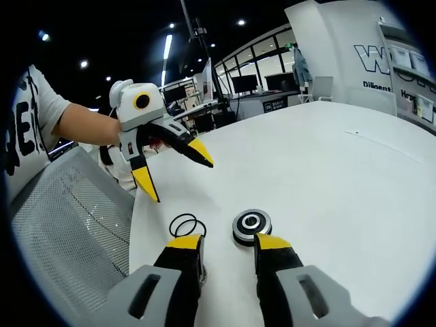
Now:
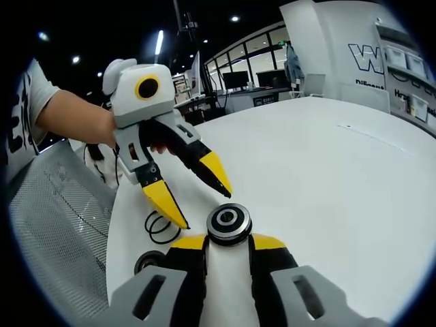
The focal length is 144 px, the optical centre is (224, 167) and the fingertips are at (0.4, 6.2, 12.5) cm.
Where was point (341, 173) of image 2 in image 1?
[348, 180]
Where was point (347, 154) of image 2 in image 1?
[354, 162]
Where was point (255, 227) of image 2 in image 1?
[273, 230]
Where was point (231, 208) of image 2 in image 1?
[254, 214]
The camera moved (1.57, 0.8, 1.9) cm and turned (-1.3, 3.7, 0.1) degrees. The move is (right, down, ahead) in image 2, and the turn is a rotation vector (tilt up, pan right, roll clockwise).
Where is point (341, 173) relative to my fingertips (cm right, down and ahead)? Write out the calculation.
Match in image 1: (348, 180)
Lens distortion: too large to triangulate
Depth by eye ≈ 15.7 cm
Right of the camera ≈ 16.9 cm
Down from the camera ≈ 0.9 cm
From the fingertips = (right, down, depth) − fingertips = (16.9, 0.9, 15.7) − (0.4, 6.2, 12.5) = (16.5, -5.3, 3.2) cm
Would closing now pinch that exact spot? no
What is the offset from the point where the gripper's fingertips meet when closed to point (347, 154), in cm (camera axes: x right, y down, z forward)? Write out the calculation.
Match in image 1: (354, 162)
Lens distortion: too large to triangulate
Depth by eye ≈ 18.7 cm
Right of the camera ≈ 22.0 cm
Down from the camera ≈ -2.2 cm
From the fingertips = (right, down, depth) − fingertips = (22.0, -2.2, 18.7) − (0.4, 6.2, 12.5) = (21.6, -8.4, 6.2) cm
Would closing now pinch that exact spot? no
